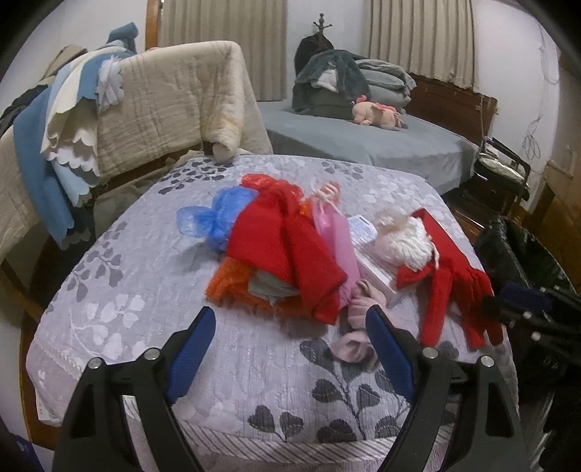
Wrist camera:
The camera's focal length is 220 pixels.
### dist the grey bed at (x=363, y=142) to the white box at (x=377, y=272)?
709 mm

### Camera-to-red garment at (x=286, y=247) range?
153 mm

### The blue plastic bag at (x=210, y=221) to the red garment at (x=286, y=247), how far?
97 mm

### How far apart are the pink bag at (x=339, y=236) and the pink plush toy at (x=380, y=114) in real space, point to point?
1226 mm

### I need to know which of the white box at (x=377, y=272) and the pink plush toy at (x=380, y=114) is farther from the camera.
The pink plush toy

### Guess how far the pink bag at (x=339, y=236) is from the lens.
173 mm

